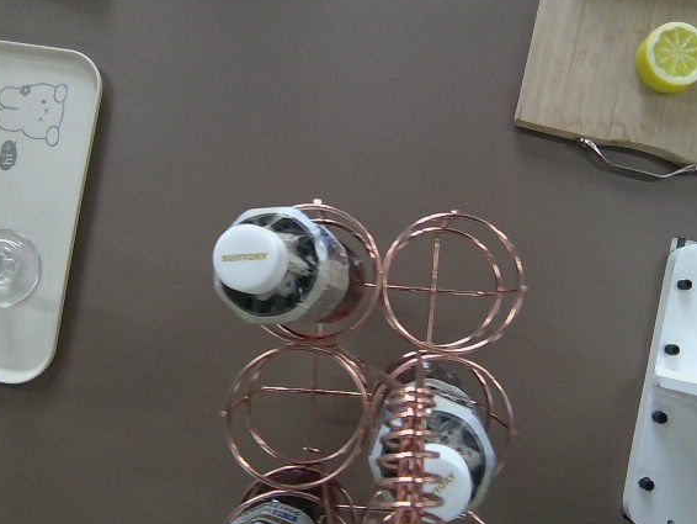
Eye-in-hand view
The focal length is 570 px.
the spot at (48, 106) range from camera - 0.543 meters
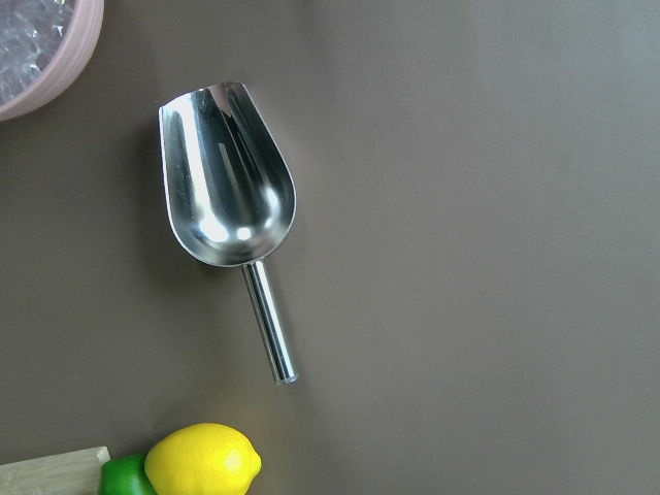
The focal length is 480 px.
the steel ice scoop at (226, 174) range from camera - 0.373 meters
